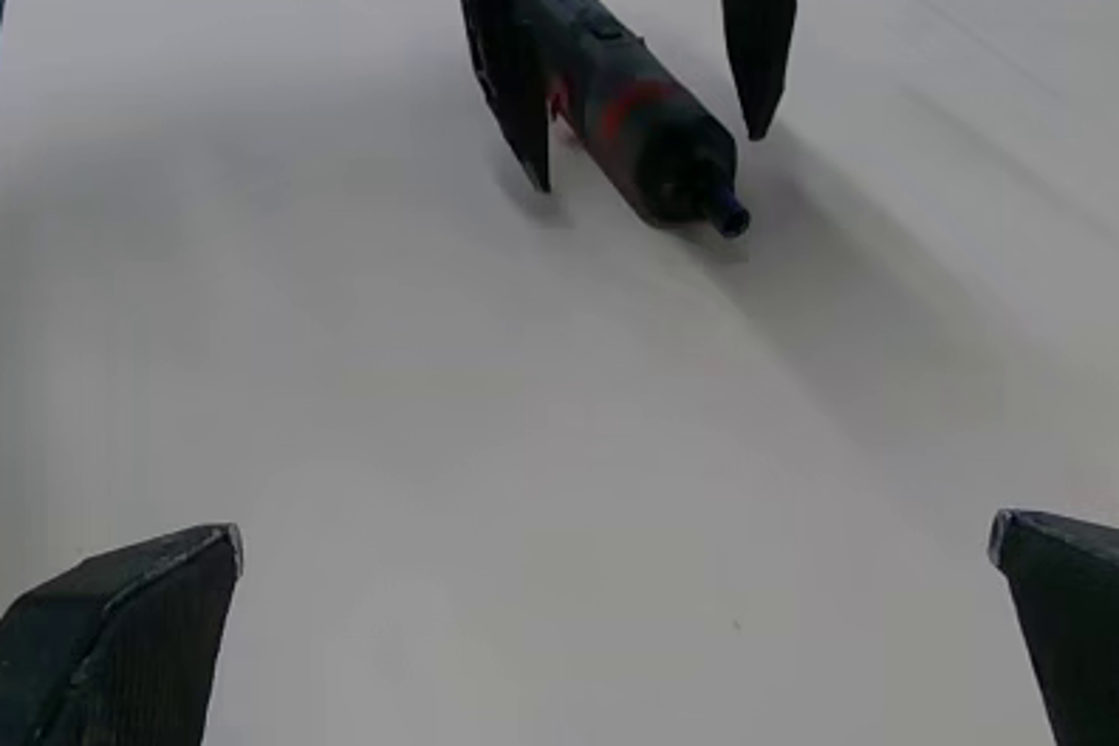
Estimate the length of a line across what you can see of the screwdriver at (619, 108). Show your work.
Physical size ≈ 3.5 cm
Opposite edges: (580, 145), (663, 68)
Size in the image = √((663 - 580)² + (145 - 68)²) = 113 px
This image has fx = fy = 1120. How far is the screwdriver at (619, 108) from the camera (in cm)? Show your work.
Depth = focal length × physical size / size in the image = 1120 × 3.5 / 113 = 34.7 cm
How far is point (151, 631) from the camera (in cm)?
8.1
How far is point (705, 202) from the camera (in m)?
0.330
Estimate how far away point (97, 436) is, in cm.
27.3
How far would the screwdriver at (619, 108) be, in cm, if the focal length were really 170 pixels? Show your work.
Depth = focal length × physical size / size in the image = 170 × 3.5 / 113 = 5.3 cm
